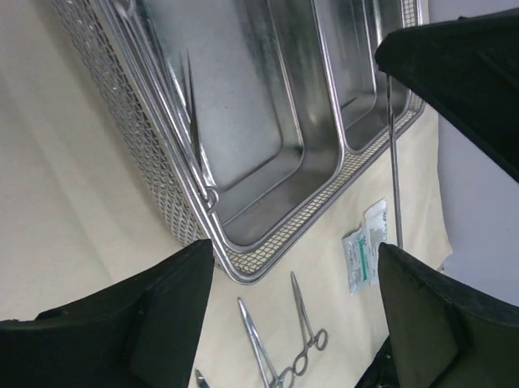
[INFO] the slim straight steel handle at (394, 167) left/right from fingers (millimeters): right 141
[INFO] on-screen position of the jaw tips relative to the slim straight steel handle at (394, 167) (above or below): below
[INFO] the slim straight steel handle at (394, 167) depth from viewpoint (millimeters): 531
